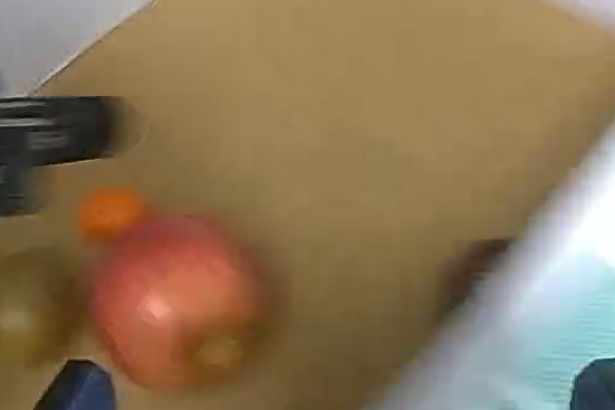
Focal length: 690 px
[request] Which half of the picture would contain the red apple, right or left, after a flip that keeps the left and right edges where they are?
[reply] Left
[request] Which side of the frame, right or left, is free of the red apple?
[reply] Right
